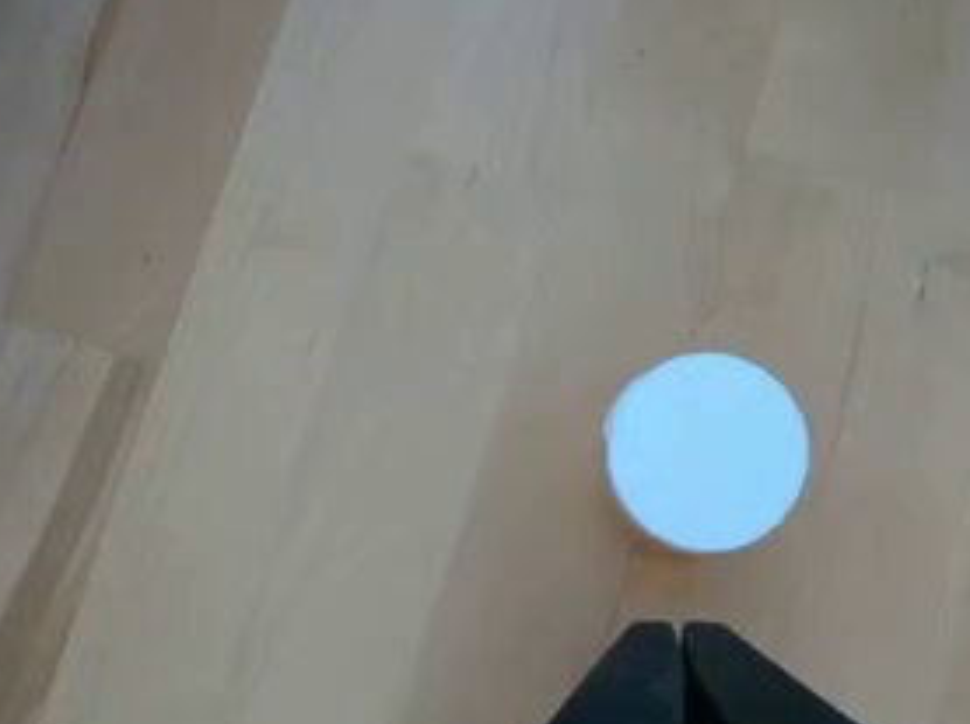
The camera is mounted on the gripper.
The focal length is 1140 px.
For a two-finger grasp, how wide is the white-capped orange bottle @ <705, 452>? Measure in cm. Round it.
approx. 5cm
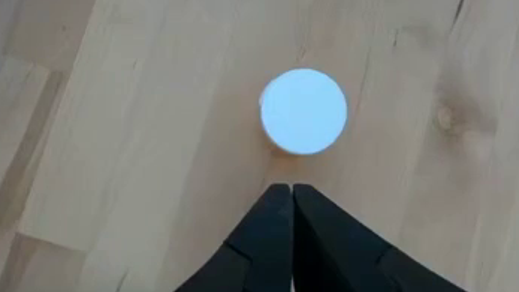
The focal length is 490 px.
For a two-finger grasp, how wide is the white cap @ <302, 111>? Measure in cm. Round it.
approx. 5cm
